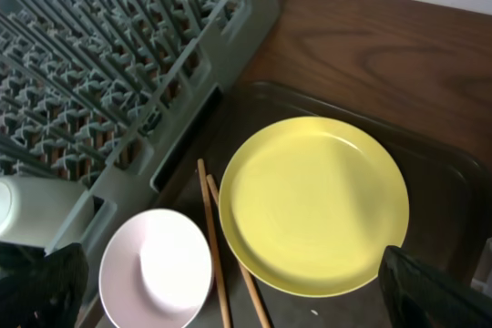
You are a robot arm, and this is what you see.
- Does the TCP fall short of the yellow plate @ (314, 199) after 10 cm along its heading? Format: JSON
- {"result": true}
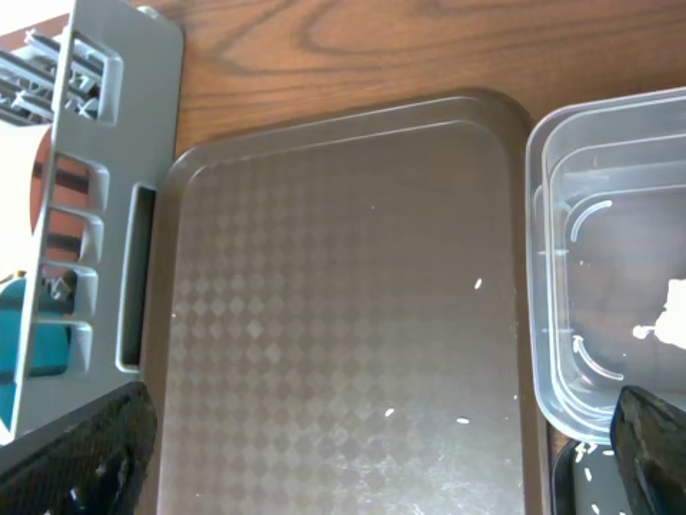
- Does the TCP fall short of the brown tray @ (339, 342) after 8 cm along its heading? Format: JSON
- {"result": true}
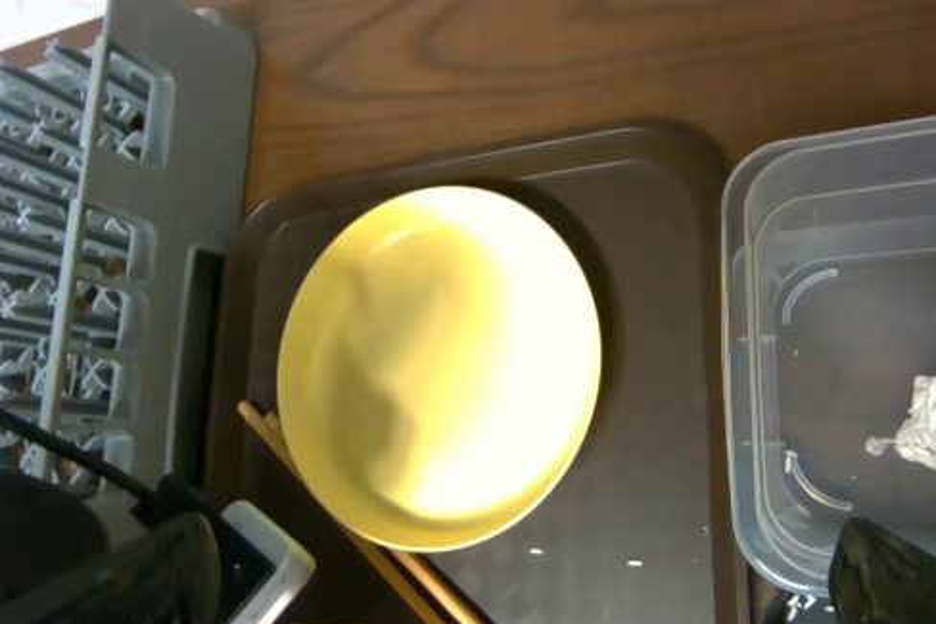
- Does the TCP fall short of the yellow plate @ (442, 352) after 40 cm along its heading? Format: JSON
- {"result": false}
